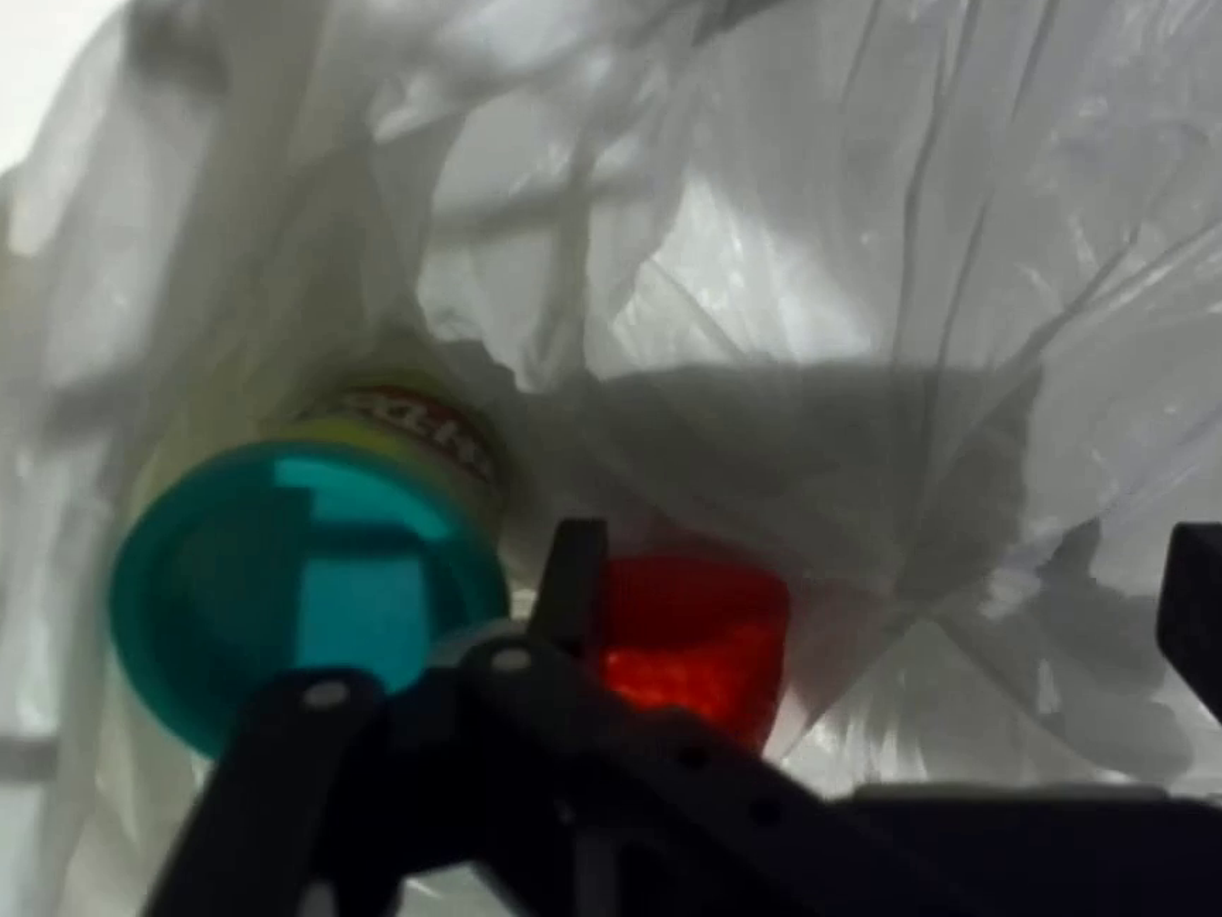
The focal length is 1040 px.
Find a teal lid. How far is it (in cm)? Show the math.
Position in the image: (303, 561)
Endpoints: (115, 641), (465, 517)
Size in the image = sqrt((465 - 115)^2 + (641 - 517)^2) = 371 px
Real size ≈ 4.6 cm
Depth = focal length * real size / size in the image = 1040 * 4.6 / 371 = 12.9 cm
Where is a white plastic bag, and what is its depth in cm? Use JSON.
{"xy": [944, 233], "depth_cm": 16.8}
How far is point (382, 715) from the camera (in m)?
0.106
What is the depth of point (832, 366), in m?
0.176
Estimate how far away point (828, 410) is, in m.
0.178
